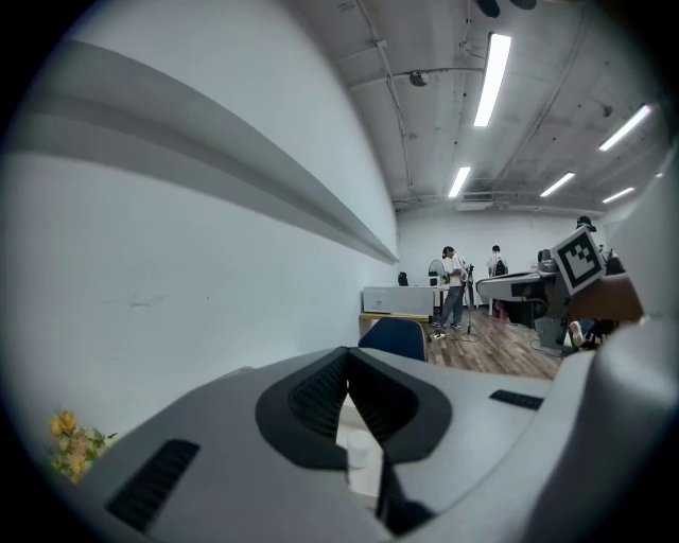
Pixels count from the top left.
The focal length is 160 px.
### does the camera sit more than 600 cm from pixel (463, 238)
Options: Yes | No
No

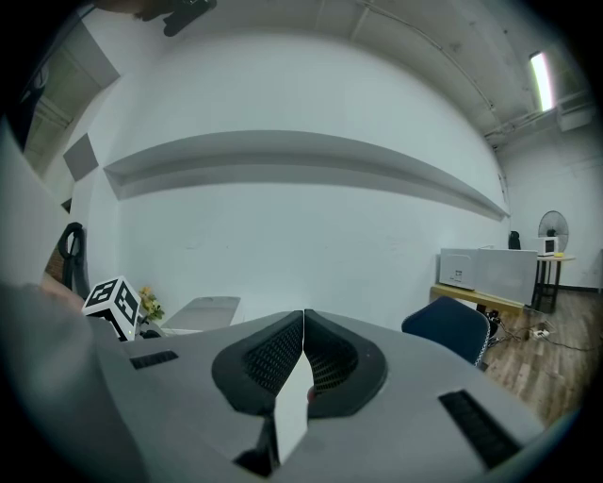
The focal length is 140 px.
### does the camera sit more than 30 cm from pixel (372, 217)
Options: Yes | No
Yes

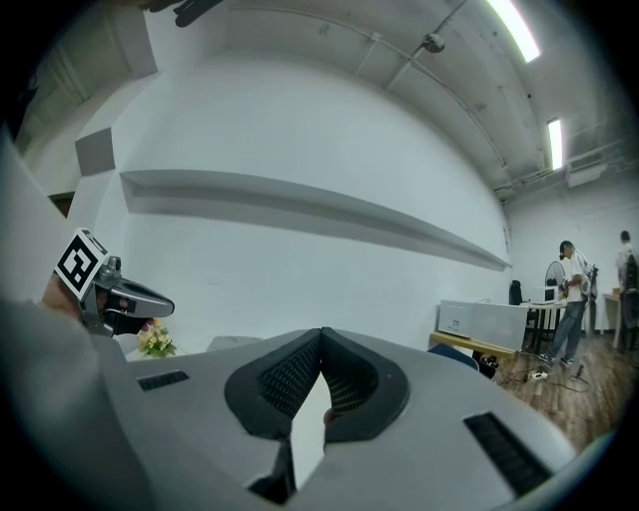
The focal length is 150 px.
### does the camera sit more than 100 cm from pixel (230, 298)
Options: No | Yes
No

